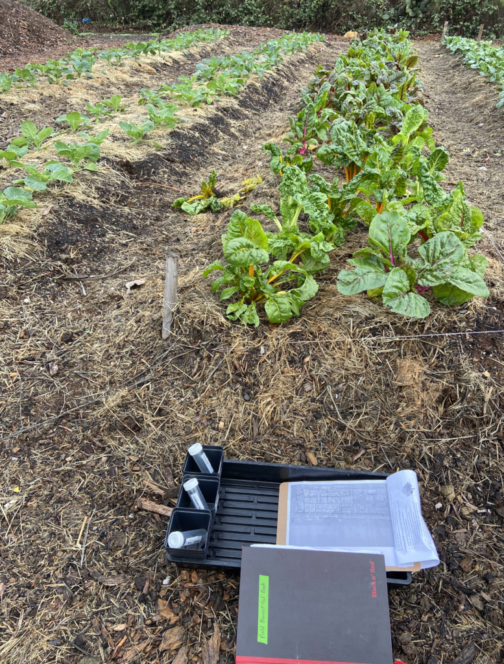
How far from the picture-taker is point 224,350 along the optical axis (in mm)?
2277

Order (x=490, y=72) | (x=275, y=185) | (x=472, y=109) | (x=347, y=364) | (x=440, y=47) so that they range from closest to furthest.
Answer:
(x=347, y=364) < (x=275, y=185) < (x=472, y=109) < (x=490, y=72) < (x=440, y=47)

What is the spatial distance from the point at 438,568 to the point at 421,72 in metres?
13.0

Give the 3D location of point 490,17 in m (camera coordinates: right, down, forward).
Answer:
(11.27, -14.90, 18.97)

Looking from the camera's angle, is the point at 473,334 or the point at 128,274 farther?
the point at 128,274

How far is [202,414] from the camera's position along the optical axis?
212 centimetres

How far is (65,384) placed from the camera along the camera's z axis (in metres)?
2.29

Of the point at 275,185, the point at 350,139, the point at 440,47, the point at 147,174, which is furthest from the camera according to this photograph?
the point at 440,47

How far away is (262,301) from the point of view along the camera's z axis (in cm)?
245

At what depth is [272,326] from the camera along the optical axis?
235cm

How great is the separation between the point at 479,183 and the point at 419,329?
9.23ft

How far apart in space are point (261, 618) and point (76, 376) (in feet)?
5.39

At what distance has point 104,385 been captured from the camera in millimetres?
2270

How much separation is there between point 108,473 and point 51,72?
7915mm

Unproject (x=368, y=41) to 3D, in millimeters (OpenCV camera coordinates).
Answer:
(2617, -6507, 8984)

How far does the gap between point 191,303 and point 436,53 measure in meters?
17.5

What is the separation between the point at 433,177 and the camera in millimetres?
2654

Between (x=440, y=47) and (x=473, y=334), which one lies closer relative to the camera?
(x=473, y=334)

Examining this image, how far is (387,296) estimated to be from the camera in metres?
2.09

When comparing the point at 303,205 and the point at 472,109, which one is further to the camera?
the point at 472,109

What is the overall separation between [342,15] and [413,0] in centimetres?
337

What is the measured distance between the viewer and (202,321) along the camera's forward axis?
2.37 m

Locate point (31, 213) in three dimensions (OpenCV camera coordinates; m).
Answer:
(-1.83, -0.98, 3.33)
